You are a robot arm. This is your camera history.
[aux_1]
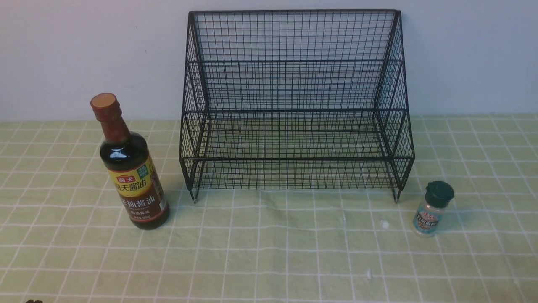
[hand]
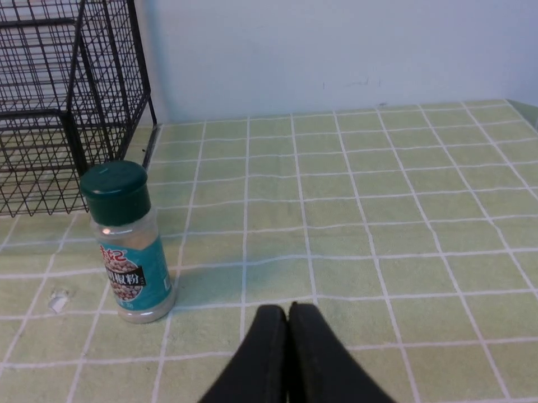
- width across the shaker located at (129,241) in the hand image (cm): 3.5
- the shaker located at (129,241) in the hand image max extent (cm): 10.7
